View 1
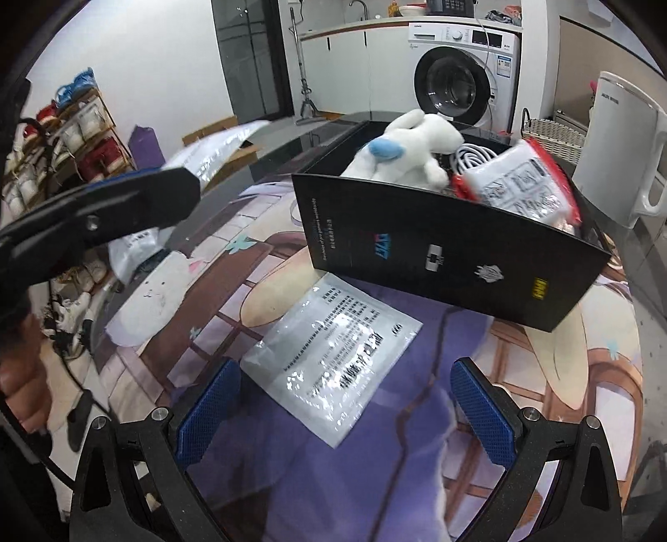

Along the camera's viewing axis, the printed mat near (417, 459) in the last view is 0.10 m out.
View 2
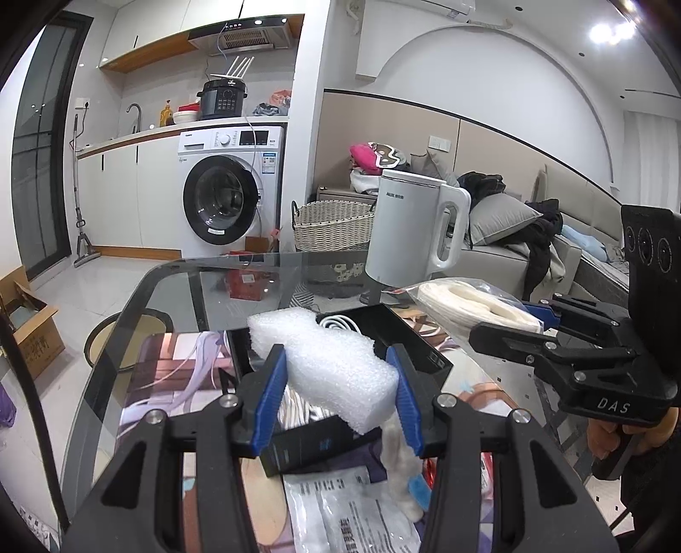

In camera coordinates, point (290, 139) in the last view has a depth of 1.19 m.
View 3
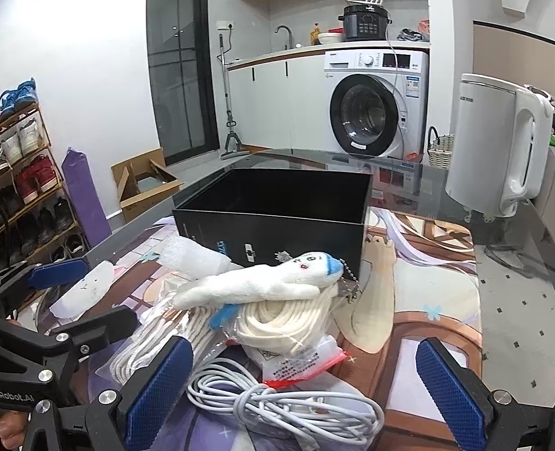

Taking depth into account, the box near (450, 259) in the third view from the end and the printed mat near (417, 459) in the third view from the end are 0.10 m apart.
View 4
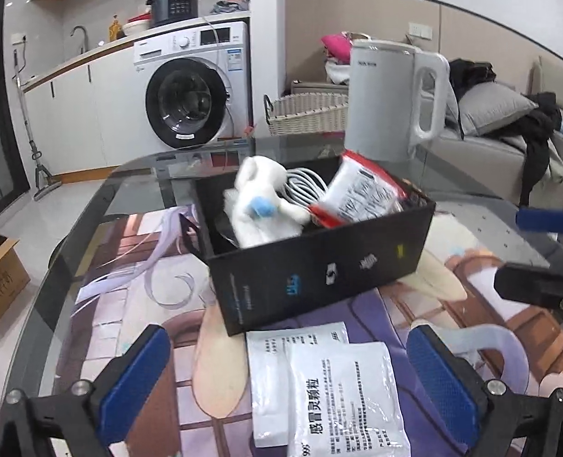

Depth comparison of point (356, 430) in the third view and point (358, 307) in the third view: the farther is point (358, 307) in the third view.
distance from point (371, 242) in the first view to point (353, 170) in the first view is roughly 0.04 m
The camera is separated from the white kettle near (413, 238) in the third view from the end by 0.48 m.
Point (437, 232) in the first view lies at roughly 0.12 m from the camera.
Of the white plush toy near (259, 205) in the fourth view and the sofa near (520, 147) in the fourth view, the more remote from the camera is the sofa.
